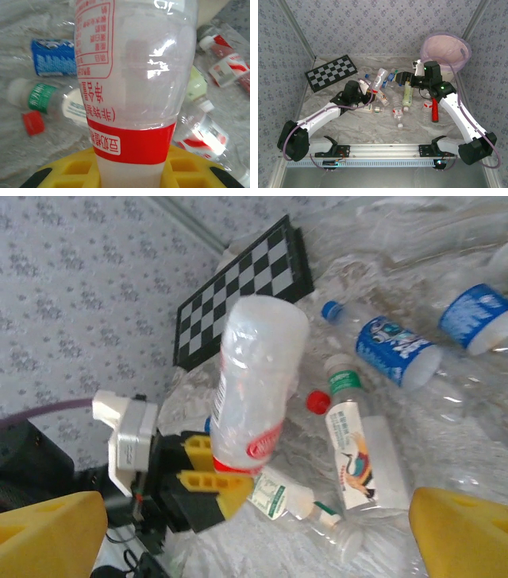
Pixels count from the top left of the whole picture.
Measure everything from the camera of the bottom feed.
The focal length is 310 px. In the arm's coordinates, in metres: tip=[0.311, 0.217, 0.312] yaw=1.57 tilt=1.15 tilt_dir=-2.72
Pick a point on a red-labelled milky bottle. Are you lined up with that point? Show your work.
Red-labelled milky bottle: at (255, 379)
Going straight down, the gripper lands at: (474, 546)
Error right in the picture ≈ -0.045 m
Error up in the picture ≈ 0.088 m
Picture right, in the arm's axes = (cos(yaw), sin(yaw)) = (cos(1.57), sin(1.57)) = (0.001, 1.000)
Picture up, in the arm's axes = (-sin(yaw), cos(yaw)) = (-1.000, 0.001)
Move = error right * picture right + error up * picture up = -0.045 * (0.001, 1.000) + 0.088 * (-1.000, 0.001) = (-0.088, -0.045) m
New position = tip + move = (0.311, 0.217) + (-0.088, -0.045) = (0.223, 0.172) m
Length of the move = sqrt((-0.088)^2 + (-0.045)^2) = 0.099 m
Lined up (within 0.02 m)? 0.099 >= 0.02, so no
